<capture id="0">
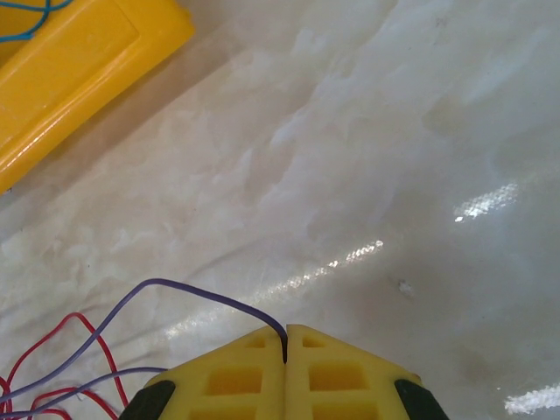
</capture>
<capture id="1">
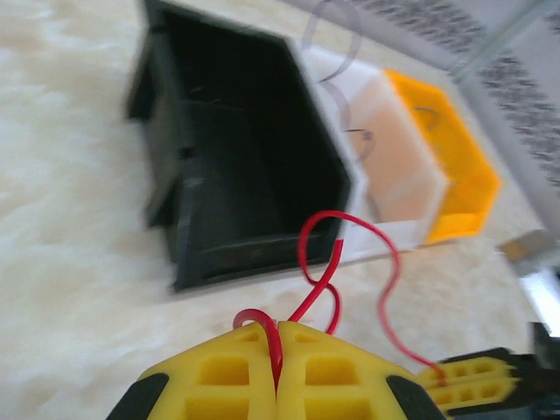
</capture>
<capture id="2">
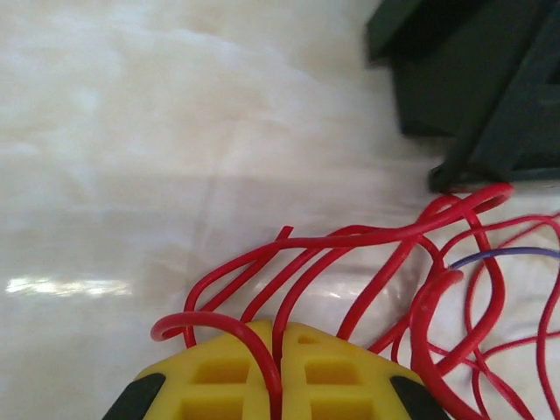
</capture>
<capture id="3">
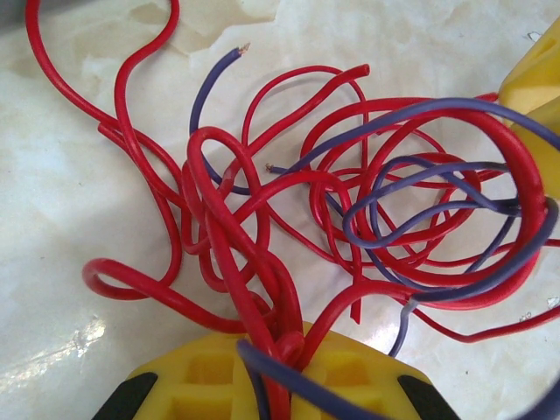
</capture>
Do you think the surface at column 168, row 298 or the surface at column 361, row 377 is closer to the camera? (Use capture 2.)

The surface at column 361, row 377, by the look of it.

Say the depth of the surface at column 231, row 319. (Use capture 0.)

Maybe 5.3 in.

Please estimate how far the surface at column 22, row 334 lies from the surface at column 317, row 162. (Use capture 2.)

~3.7 in

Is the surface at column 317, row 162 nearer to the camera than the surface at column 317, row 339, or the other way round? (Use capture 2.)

The closer one is the surface at column 317, row 339.

